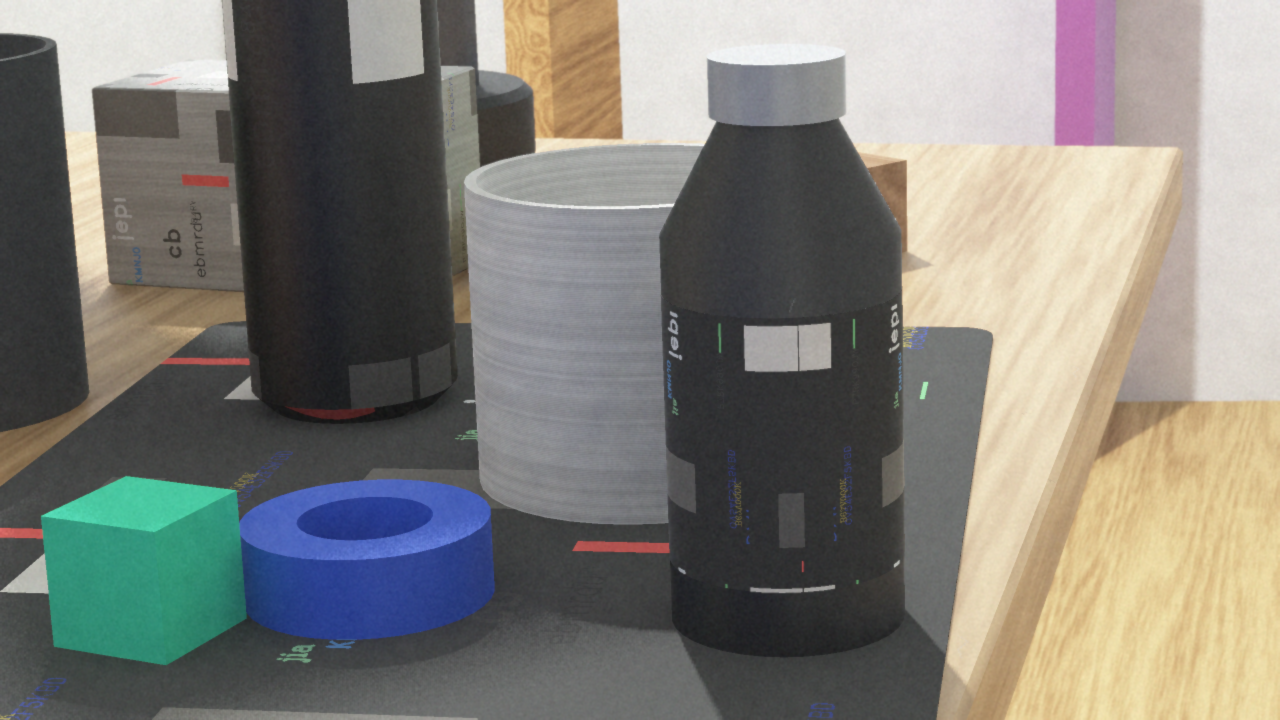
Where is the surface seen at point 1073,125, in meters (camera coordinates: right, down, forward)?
(0.527, -0.285, 3.151)

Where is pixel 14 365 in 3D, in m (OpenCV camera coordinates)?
(-0.184, 0.002, 0.761)

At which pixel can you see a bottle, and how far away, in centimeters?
(783, 370), 54.9 centimeters

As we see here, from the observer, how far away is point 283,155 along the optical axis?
73.0cm

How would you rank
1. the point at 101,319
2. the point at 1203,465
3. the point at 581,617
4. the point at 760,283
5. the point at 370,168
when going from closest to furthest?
the point at 760,283, the point at 581,617, the point at 370,168, the point at 101,319, the point at 1203,465

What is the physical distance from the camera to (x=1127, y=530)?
3007 millimetres

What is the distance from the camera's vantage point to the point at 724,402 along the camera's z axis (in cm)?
55.4

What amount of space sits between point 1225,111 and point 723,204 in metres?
2.968

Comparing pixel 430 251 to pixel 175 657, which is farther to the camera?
pixel 430 251

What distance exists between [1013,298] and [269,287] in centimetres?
26.8

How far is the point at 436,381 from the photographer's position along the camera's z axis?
2.491 feet

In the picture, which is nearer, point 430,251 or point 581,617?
point 581,617

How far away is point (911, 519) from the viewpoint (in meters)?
0.653

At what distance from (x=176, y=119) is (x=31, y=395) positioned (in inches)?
7.00

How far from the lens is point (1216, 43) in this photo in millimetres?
3383

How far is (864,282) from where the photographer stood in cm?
55.0

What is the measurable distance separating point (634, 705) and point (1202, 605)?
7.576 ft

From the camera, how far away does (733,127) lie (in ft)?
1.815
